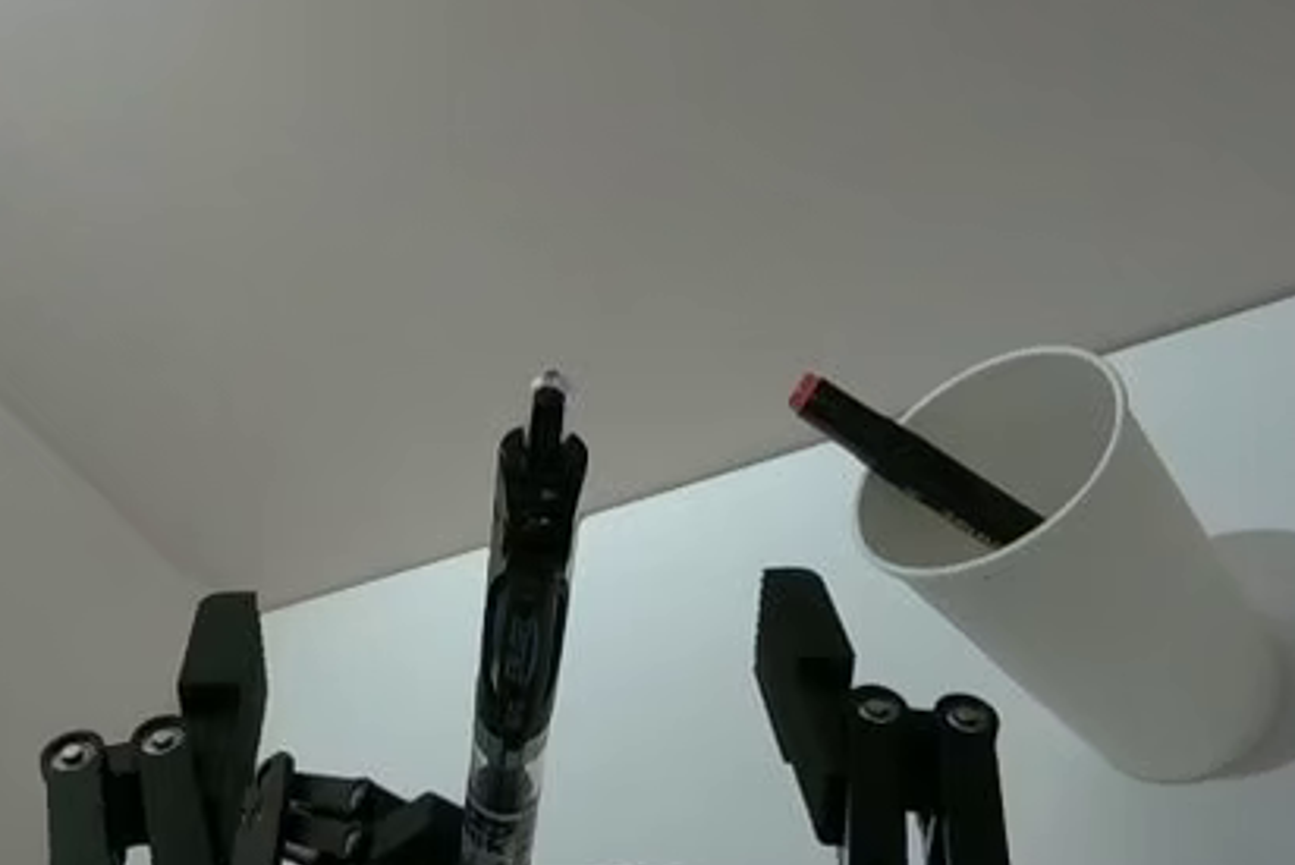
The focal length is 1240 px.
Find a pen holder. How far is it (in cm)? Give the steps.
Pixel: (1111, 614)
Edge pixels: (947, 385), (1176, 779)
Apparent size = sqrt((1176 - 947)^2 + (779 - 385)^2) = 456 px
Real size: about 13.5 cm
Distance from the camera = focal length * real size / apparent size = 1240 * 13.5 / 456 = 36.7 cm
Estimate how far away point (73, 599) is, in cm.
94.2
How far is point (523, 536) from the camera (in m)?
0.157
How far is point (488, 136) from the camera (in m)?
0.609
